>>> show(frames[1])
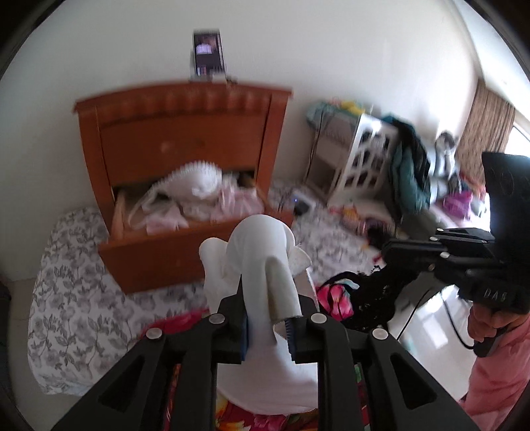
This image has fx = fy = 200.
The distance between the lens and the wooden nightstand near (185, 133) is 38.2 cm.
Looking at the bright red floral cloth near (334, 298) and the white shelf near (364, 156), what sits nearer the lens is the bright red floral cloth.
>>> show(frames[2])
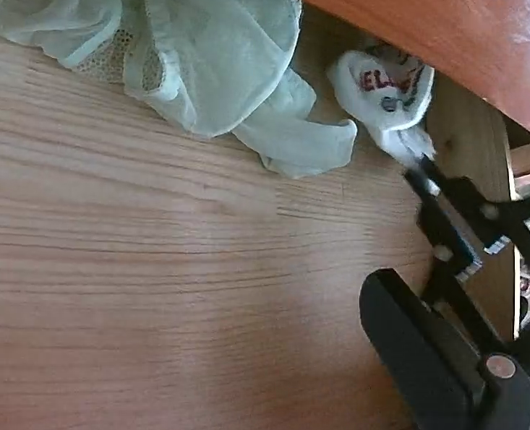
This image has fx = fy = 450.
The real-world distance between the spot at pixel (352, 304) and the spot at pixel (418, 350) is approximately 20.6 cm.
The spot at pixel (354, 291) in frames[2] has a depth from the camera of 29.6 cm.
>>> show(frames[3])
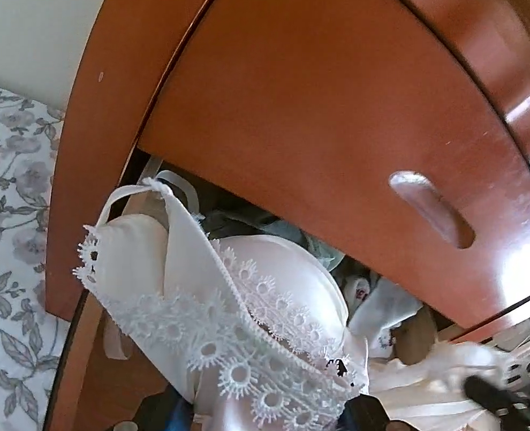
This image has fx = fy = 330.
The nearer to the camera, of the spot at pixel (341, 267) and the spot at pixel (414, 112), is the spot at pixel (414, 112).
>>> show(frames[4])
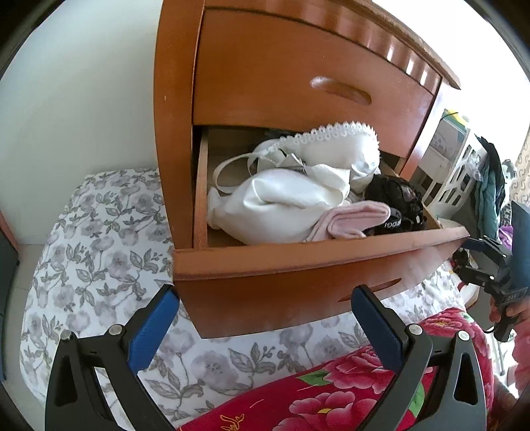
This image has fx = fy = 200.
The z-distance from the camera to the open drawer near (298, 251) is 11.3 cm.
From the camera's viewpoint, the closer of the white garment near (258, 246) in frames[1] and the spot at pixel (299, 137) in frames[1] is the white garment near (258, 246) in frames[1].
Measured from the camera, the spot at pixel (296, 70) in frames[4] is 18.5 cm away.
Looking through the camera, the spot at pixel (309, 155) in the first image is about 103.0 cm away.
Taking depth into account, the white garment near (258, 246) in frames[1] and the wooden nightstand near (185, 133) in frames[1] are 38.3 cm apart.
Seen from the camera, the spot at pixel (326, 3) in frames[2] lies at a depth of 9.4 cm.
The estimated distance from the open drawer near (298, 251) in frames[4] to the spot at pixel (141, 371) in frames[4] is 33.5 cm.
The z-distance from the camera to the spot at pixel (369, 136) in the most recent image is 22.3 cm.
